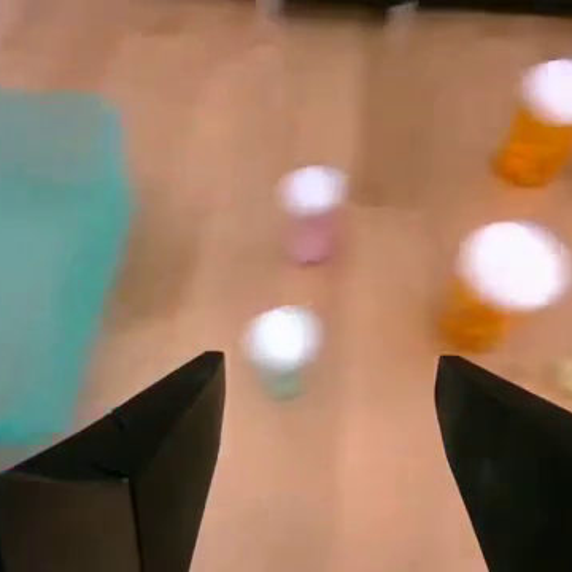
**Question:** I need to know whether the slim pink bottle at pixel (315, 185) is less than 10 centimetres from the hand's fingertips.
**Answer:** Nope

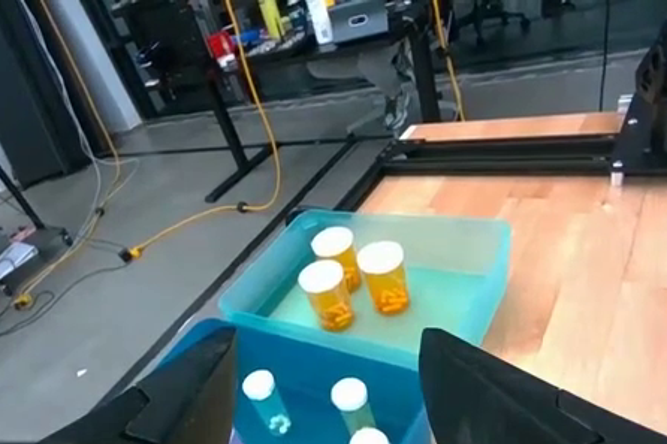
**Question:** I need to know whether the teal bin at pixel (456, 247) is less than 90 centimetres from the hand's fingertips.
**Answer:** Yep

